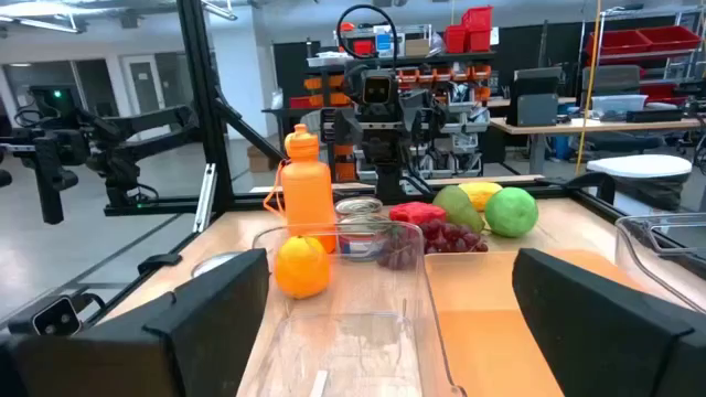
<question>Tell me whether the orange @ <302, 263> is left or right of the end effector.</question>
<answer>Left.</answer>
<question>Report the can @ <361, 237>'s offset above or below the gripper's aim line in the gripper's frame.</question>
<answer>Down by 0.18 m.</answer>
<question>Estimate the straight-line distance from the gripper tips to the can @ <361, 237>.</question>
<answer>About 0.41 m.</answer>
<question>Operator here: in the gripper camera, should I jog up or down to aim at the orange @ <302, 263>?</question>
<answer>Down.</answer>
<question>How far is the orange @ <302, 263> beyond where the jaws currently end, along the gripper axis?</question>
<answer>About 0.27 m.</answer>
